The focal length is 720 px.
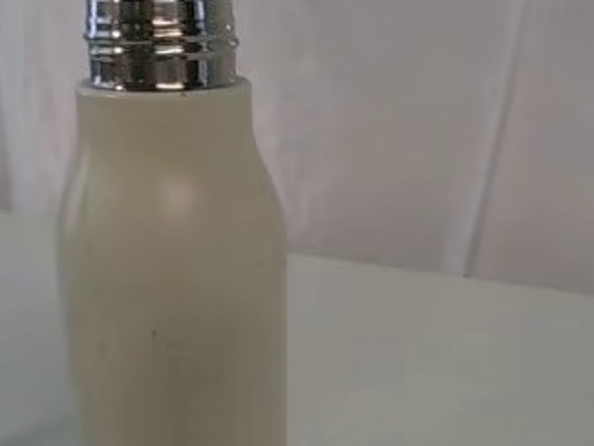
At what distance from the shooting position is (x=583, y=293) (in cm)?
59.3

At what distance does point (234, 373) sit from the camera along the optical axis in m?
0.193

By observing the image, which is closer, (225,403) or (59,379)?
(225,403)

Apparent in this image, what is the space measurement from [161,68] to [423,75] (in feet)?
1.463

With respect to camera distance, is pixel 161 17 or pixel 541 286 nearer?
pixel 161 17

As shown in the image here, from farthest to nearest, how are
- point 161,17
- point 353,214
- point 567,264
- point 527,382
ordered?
point 353,214
point 567,264
point 527,382
point 161,17

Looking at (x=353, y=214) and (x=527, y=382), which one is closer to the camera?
(x=527, y=382)

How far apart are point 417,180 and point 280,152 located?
0.421 ft

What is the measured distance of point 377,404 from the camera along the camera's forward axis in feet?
1.338

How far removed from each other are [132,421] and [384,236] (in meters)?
0.470

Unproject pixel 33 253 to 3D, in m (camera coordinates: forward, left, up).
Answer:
(0.647, 0.238, -0.028)

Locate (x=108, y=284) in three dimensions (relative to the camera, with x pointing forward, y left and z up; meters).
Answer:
(0.179, 0.047, -0.015)

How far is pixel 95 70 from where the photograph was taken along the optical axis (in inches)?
7.15

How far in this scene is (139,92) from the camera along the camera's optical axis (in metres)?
0.178

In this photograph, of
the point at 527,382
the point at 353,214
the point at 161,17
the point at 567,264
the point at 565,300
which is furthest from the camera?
the point at 353,214

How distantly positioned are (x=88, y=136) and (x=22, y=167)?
65.8cm

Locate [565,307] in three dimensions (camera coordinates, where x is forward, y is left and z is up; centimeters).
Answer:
(53.1, -19.9, -6.3)

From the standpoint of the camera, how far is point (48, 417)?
1.300 ft

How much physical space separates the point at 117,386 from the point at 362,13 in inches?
18.77

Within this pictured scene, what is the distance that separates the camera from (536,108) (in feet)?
1.866

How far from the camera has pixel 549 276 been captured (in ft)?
1.964

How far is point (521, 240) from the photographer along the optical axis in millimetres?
599

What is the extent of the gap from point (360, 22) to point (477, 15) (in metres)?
0.095
